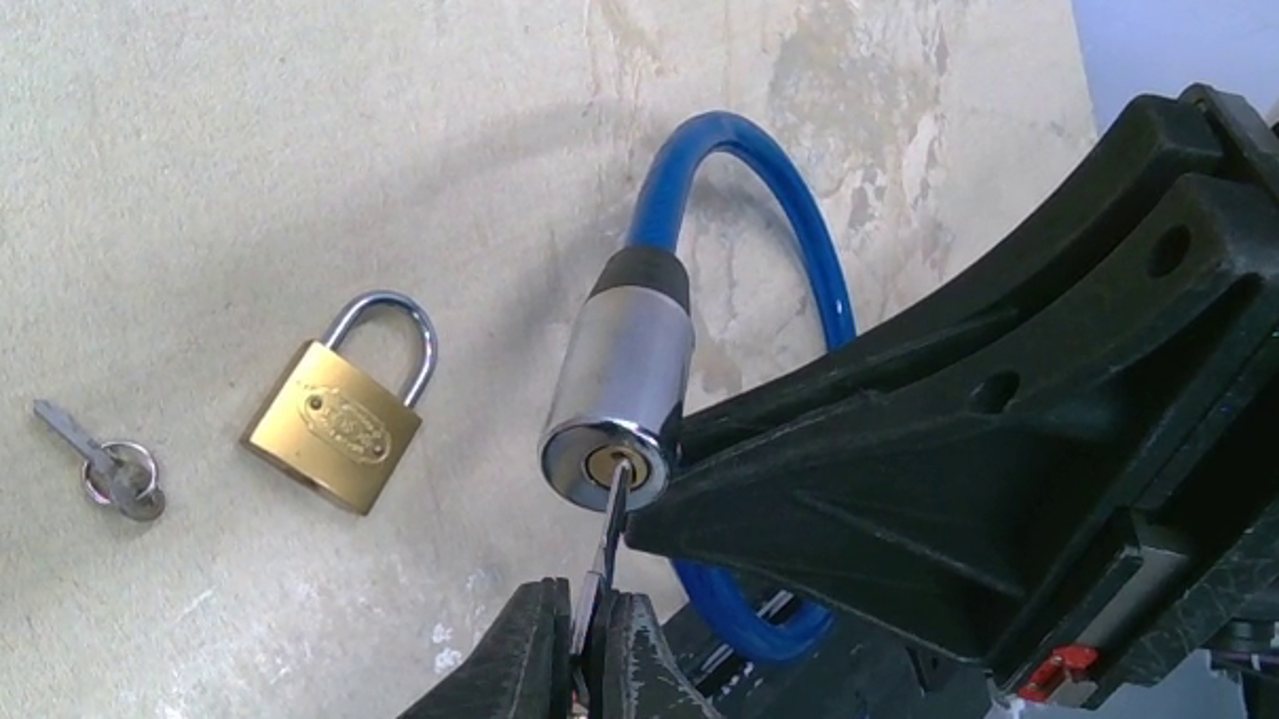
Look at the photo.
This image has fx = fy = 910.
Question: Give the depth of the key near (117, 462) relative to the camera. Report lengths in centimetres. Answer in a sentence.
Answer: Looking through the camera, the key near (117, 462) is about 20.5 centimetres away.

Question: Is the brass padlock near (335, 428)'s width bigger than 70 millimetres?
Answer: no

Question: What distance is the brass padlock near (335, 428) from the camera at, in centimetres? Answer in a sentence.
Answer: The distance between the lens and the brass padlock near (335, 428) is 22.9 centimetres.

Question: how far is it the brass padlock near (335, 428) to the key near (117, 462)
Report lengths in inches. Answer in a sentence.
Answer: The vector from the brass padlock near (335, 428) to the key near (117, 462) has a length of 1.9 inches.

